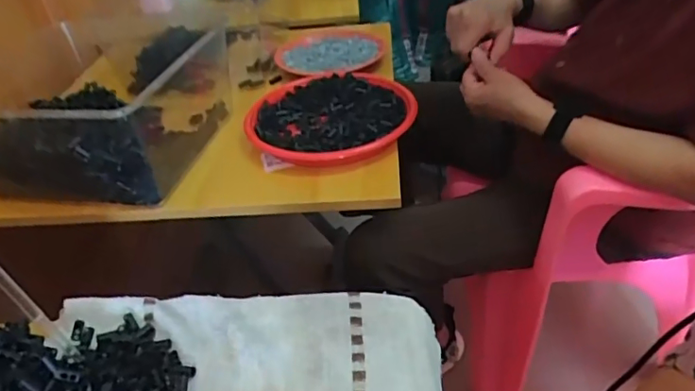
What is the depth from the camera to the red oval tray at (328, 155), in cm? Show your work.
Edge pixels: (243, 128), (417, 110)
Actual span across the line of sight ≈ 25.4 cm
Apparent span = √((417 - 243)² + (128 - 110)²) = 175 px
Focal length ≈ 540 px
Distance from the camera = focal length · actual span / apparent span = 540 · 25.4 / 175 = 78.4 cm
